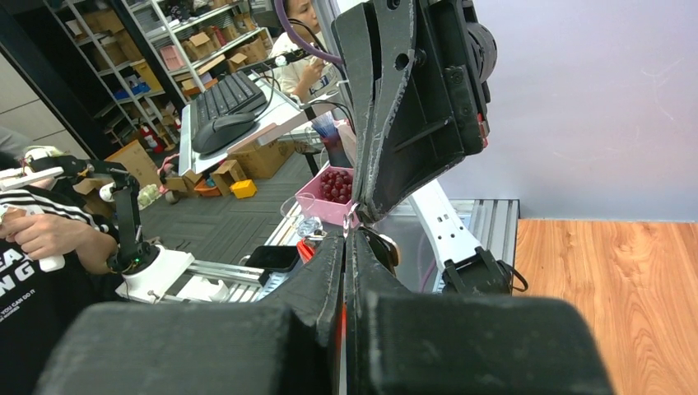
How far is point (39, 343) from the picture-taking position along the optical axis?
757 millimetres

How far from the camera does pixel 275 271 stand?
820mm

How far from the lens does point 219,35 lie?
4.447m

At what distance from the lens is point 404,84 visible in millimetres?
174

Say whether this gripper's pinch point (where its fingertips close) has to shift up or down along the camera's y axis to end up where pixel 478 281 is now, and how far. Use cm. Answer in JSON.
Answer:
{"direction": "down", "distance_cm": 9.7}

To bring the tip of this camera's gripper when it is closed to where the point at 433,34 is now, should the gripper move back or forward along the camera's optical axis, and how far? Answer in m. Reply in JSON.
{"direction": "forward", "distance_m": 0.039}

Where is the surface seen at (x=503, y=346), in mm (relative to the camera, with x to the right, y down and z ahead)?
(14, 14, 31)

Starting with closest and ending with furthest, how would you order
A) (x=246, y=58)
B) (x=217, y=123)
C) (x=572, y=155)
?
1. (x=217, y=123)
2. (x=572, y=155)
3. (x=246, y=58)

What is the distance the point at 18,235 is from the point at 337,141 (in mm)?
761

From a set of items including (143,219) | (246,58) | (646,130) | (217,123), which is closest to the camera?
(217,123)

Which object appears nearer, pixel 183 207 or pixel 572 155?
pixel 572 155

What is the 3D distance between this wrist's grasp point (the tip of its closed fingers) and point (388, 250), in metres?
0.033

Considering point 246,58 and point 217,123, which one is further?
point 246,58

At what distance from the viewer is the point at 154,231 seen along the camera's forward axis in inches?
121.45

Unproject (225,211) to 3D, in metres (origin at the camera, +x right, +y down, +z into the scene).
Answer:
(-0.991, 0.129, 2.928)

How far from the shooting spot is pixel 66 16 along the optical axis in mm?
3791

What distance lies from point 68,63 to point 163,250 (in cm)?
413.4

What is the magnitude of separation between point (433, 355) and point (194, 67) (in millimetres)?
4798

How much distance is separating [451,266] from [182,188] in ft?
11.233

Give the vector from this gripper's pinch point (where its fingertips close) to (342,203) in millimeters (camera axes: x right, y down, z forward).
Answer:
(0, 2, 734)

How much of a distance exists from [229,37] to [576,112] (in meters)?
4.798

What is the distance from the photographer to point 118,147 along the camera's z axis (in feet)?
13.116

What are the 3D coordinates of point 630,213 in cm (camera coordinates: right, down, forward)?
(54.4, 3.4, 66.8)

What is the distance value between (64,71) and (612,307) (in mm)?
4923

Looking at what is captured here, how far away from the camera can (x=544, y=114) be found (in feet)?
2.050

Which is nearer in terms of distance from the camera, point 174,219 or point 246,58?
point 174,219

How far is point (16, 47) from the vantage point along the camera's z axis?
328.3cm
